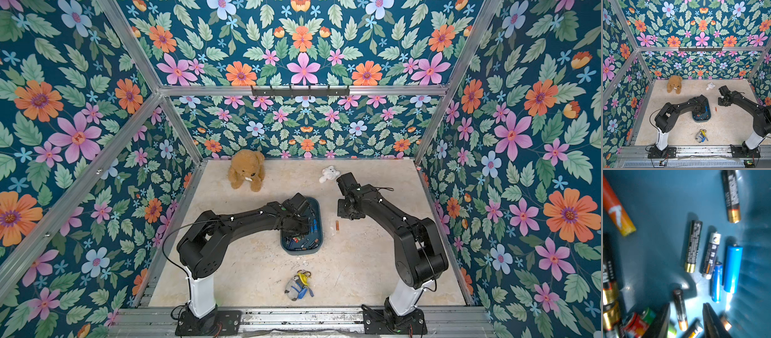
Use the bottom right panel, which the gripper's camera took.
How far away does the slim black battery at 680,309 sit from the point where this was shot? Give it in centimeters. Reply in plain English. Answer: In this image, the depth of the slim black battery at 680,309 is roughly 9.5 cm.
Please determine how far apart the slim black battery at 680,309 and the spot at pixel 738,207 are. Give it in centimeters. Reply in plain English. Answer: Taking depth into account, the slim black battery at 680,309 and the spot at pixel 738,207 are 10.7 cm apart.
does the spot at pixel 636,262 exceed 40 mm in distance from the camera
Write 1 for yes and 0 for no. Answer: 1
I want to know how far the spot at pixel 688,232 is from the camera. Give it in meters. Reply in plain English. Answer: The distance between the lens and the spot at pixel 688,232 is 0.086 m.
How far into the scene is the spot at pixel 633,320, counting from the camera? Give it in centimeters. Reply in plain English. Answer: The distance from the camera to the spot at pixel 633,320 is 7.8 cm.
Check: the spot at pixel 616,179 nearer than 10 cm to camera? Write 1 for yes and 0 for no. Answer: 1
